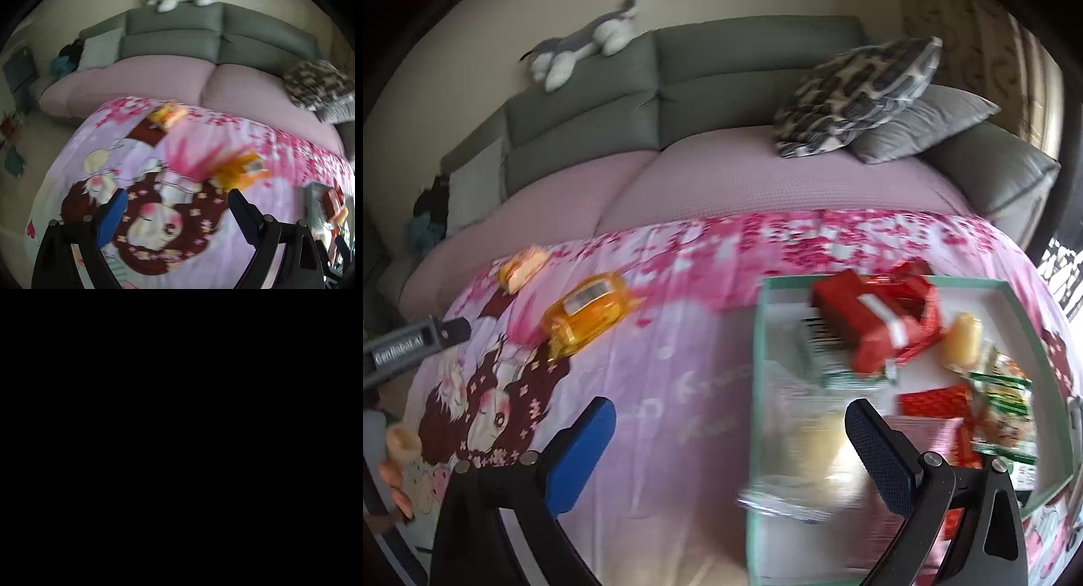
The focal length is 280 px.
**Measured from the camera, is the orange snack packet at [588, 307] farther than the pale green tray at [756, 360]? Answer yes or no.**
yes

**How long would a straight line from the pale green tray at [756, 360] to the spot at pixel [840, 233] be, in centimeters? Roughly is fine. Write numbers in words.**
twenty-two centimetres

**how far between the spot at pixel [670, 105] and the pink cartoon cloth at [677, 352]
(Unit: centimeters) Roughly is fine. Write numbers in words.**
eighty-nine centimetres

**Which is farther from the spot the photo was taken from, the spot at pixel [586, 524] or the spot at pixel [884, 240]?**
the spot at pixel [884, 240]

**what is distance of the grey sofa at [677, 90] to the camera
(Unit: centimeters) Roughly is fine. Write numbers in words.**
sixty-eight centimetres

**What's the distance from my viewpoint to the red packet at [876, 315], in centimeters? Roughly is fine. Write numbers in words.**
sixteen centimetres

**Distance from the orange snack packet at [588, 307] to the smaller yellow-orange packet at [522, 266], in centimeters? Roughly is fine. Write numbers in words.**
twenty centimetres

